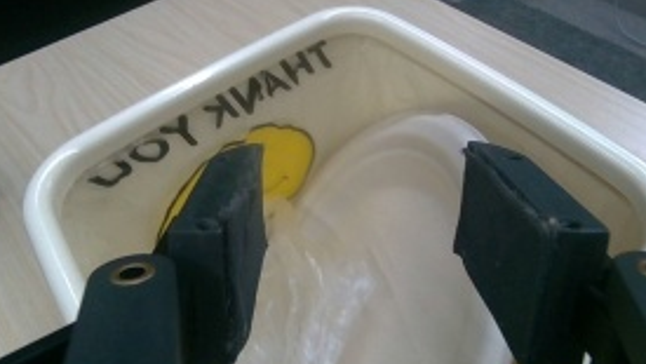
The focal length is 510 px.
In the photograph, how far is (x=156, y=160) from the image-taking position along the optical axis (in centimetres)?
20.0

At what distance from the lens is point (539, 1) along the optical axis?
64.38 inches

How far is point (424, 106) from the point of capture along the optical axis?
0.713 ft

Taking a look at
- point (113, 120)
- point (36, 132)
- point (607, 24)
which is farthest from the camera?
point (607, 24)

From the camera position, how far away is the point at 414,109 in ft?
0.729

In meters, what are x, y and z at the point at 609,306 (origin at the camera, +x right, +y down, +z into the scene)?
(0.038, 0.017, 0.070)

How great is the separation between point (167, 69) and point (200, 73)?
0.863ft

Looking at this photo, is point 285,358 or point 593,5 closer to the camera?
point 285,358

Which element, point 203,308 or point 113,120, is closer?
point 203,308

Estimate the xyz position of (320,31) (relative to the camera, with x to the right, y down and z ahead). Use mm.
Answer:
(-1, -65, 215)

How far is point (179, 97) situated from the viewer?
18.9 cm

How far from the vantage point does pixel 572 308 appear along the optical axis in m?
0.076

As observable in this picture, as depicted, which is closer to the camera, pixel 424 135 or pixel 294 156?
pixel 424 135

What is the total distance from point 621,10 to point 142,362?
1.912 meters

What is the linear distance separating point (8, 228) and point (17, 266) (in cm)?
3.3

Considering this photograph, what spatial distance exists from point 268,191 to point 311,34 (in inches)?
3.40

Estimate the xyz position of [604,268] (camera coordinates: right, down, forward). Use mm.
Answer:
(40, 12, 73)

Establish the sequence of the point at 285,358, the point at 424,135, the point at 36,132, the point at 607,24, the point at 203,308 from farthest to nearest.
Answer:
the point at 607,24
the point at 36,132
the point at 285,358
the point at 424,135
the point at 203,308

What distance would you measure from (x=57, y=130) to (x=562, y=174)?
36.1 cm

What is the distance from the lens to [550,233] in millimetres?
73

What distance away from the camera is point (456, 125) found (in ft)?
0.645

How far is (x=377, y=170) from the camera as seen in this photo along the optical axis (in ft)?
0.767
